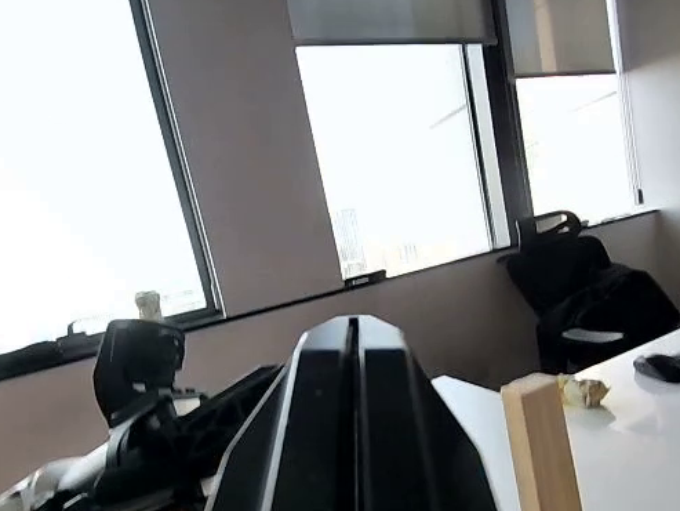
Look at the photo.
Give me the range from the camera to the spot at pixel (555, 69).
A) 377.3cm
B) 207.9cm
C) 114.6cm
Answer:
B
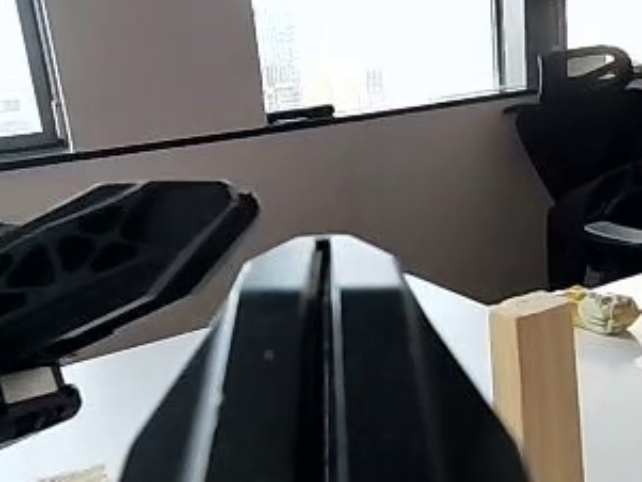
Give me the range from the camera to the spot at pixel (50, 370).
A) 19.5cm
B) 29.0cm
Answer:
A
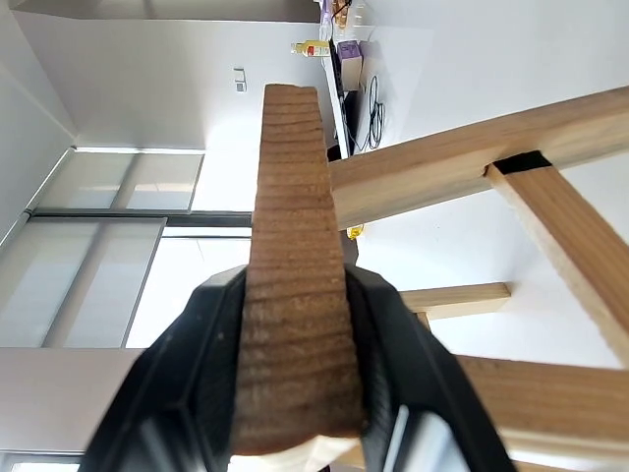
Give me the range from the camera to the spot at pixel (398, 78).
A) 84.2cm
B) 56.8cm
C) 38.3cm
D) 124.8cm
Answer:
B
